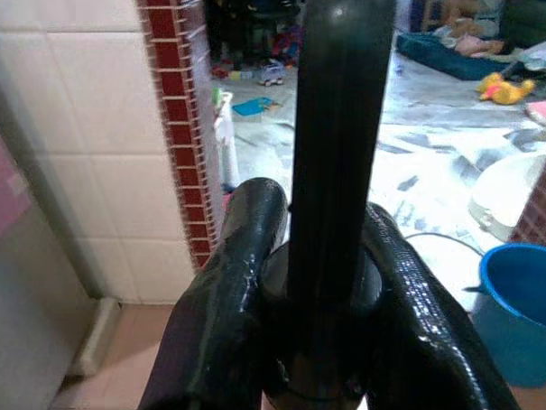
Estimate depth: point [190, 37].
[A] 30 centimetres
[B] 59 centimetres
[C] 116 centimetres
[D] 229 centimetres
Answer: [B] 59 centimetres
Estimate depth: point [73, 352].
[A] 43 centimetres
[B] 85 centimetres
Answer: [B] 85 centimetres
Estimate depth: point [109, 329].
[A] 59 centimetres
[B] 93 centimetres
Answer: [B] 93 centimetres
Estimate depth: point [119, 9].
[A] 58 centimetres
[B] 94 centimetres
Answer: [A] 58 centimetres
